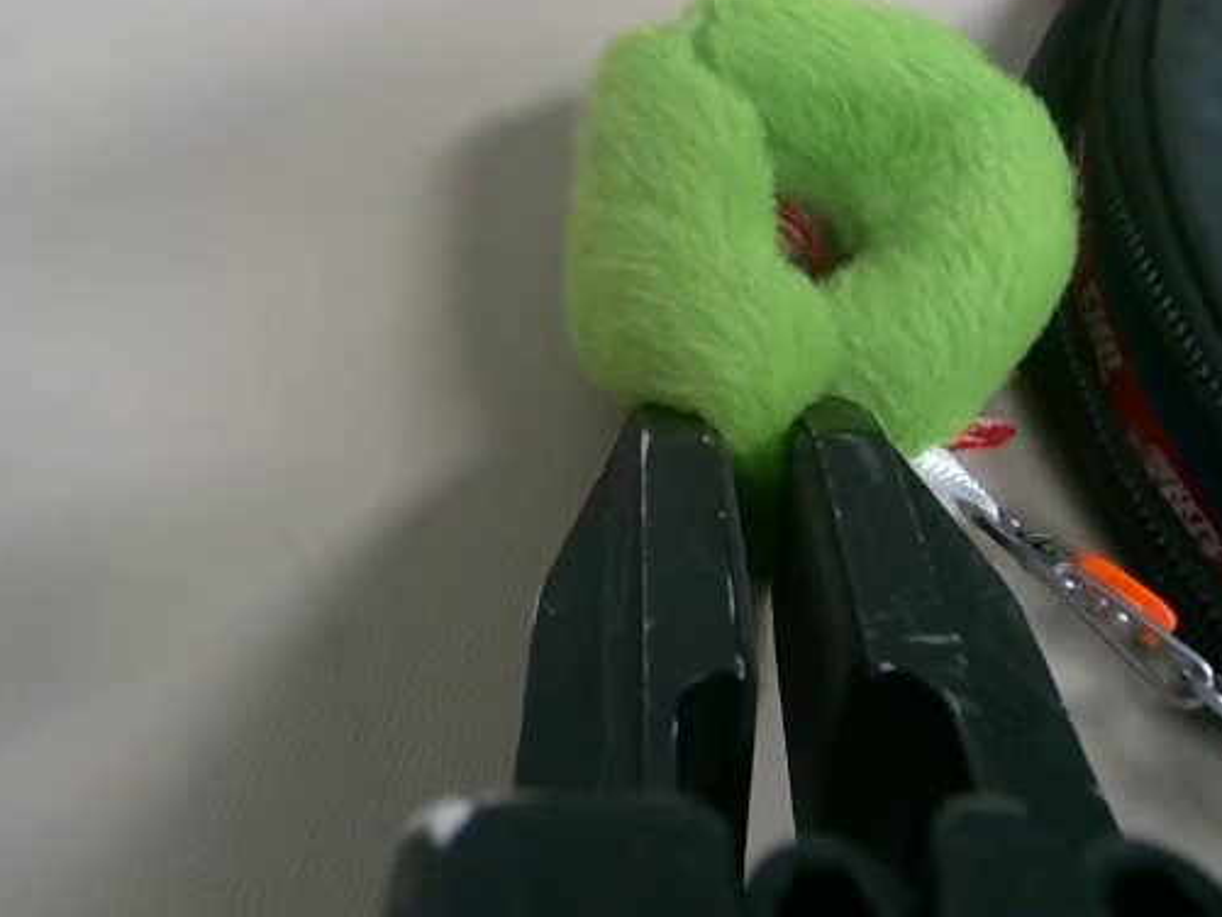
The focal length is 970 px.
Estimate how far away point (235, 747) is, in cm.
8.9
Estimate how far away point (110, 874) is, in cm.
8.3
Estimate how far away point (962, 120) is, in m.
0.098
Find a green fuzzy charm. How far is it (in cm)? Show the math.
Position in the image: (864, 113)
Edges: (569, 234), (1074, 234)
Apparent span = 1074 - 569 = 505 px
True span: about 5.2 cm
Distance = focal length * true span / apparent span = 970 * 5.2 / 505 = 10.0 cm
